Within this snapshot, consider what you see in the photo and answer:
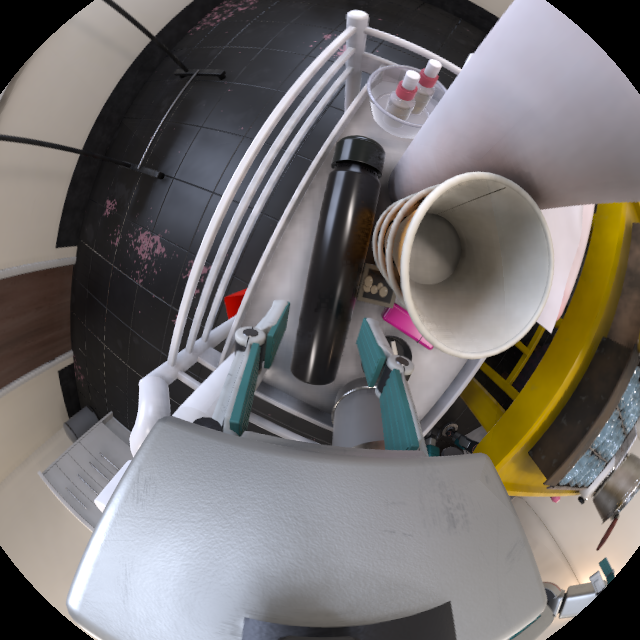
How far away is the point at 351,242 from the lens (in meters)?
0.187

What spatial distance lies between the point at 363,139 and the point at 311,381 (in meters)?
0.229

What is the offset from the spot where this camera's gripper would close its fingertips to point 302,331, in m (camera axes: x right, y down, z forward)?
(-0.019, 0.001, 0.045)

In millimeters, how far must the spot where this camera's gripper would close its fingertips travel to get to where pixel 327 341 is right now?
40

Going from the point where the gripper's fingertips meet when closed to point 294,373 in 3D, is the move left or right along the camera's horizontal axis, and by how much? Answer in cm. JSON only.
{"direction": "left", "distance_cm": 2.9}

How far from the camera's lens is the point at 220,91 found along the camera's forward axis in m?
0.698

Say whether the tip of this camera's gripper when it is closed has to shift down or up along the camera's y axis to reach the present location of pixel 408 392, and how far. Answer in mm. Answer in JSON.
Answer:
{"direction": "down", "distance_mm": 25}

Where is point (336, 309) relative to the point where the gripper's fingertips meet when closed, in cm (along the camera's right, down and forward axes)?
(1.1, -1.9, 3.1)

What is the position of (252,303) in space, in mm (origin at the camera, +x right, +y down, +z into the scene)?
(-76, -19, 258)

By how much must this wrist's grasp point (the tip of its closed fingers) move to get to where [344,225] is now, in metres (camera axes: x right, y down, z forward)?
(0.017, -0.087, 0.010)

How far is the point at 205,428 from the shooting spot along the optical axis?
47 millimetres

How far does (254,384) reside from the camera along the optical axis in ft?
0.359

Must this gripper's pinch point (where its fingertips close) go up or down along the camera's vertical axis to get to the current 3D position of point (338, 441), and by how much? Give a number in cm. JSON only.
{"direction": "down", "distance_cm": 9.7}

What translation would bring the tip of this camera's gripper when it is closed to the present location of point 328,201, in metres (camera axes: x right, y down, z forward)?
(0.004, -0.111, 0.013)

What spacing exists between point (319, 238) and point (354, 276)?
0.045 m

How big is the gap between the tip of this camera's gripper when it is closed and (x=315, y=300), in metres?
0.042

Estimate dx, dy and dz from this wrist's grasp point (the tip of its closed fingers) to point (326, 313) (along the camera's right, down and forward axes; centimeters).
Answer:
(0.2, -1.5, 3.1)

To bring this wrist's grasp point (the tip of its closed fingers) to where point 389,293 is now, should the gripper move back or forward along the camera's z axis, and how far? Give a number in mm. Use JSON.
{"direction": "forward", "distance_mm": 44}

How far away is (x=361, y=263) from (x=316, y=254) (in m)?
0.040

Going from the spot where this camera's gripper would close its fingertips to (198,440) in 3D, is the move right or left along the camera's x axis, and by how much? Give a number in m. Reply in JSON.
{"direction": "left", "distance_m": 0.030}
